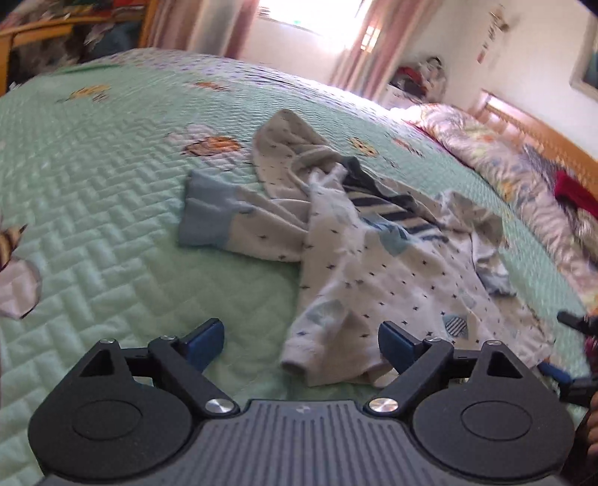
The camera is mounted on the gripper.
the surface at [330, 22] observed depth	187.5 cm.
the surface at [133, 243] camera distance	17.4 cm.
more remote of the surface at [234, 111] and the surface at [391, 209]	The surface at [234, 111].
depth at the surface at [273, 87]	81.6 cm.
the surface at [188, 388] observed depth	6.6 cm.
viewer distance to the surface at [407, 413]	6.0 cm.
